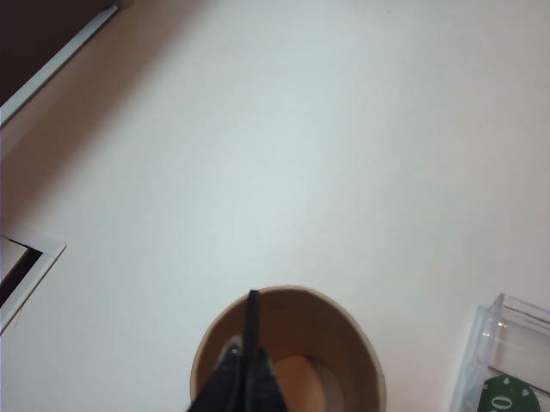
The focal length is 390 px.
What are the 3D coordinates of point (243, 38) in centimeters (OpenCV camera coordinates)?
(-3.5, -18.7, 43.8)

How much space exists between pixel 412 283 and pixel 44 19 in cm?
42.1

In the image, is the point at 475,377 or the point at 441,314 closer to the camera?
the point at 475,377

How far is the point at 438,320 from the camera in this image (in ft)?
0.82

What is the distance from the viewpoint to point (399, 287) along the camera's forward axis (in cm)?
26.3

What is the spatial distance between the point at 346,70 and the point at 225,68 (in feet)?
0.41

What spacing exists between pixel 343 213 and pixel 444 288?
8.7cm

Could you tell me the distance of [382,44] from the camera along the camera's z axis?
406mm

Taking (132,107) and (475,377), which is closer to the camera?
(475,377)

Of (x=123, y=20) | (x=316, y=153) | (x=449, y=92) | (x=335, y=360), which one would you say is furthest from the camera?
(x=123, y=20)

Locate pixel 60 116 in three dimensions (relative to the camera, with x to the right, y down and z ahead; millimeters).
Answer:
(-214, -90, 398)

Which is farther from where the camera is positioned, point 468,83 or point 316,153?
point 468,83

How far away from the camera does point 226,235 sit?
0.30 m

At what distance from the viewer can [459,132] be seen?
0.33 meters

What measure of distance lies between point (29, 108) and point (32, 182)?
105 millimetres

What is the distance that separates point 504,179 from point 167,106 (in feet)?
1.01

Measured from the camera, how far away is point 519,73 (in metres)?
0.36

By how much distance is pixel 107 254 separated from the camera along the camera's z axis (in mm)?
303

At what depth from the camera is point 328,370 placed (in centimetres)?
22.7

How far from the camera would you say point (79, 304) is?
0.926 feet

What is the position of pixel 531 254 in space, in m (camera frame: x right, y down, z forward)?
(0.176, 0.033, 0.265)

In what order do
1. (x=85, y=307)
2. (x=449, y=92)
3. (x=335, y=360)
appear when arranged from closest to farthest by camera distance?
(x=335, y=360)
(x=85, y=307)
(x=449, y=92)

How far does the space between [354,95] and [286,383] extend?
0.26m
